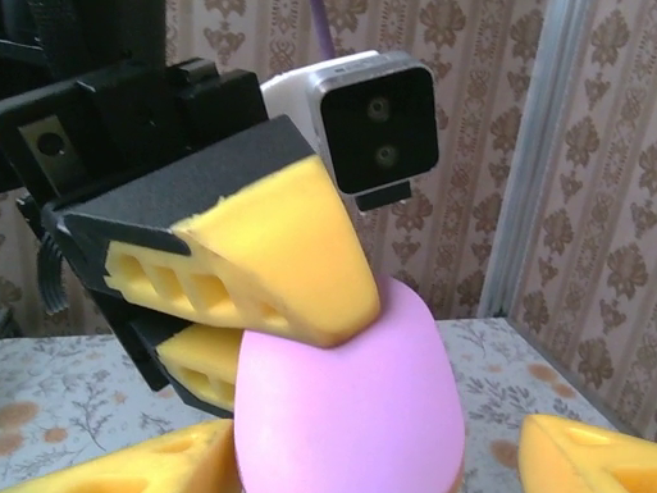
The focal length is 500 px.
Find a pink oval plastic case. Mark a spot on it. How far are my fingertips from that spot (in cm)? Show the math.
Where the fingertips would meet: pixel (382, 441), depth ≈ 9.3 cm
Pink oval plastic case: pixel (348, 430), depth ≈ 8.2 cm
Ahead = object depth - fingertip depth = 8.2 - 9.3 = -1.1 cm
Right of the fingertips ≈ -0.6 cm
Down from the fingertips ≈ -0.6 cm
Total distance = sqrt(ahead^2 + right^2 + down^2) = sqrt((-1.1)^2 + (-0.6)^2 + (-0.6)^2) = 1.4 cm
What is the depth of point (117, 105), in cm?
12.2
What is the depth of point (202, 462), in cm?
7.5
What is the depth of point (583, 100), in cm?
71.0
